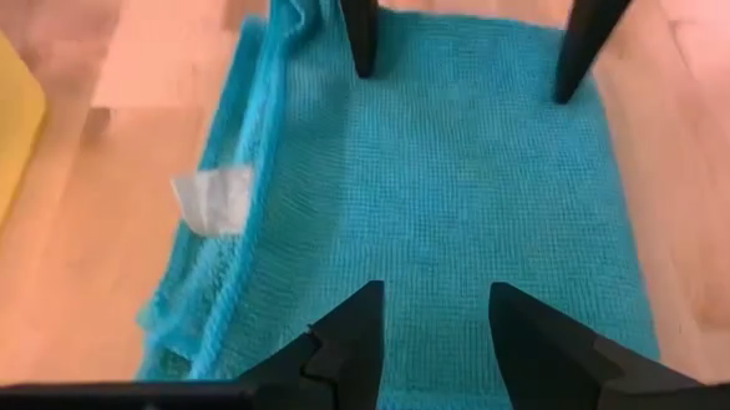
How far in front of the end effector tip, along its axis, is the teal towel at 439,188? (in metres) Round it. 0.04
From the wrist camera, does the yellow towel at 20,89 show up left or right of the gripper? left
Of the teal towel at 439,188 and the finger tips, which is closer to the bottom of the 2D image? the finger tips
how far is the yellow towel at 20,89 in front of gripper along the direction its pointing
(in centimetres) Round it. 5
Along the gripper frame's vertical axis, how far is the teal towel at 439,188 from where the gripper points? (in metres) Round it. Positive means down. -0.02
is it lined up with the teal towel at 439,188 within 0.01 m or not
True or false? false
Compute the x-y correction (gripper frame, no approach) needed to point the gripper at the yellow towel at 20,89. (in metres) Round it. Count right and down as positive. [-0.15, -0.05]
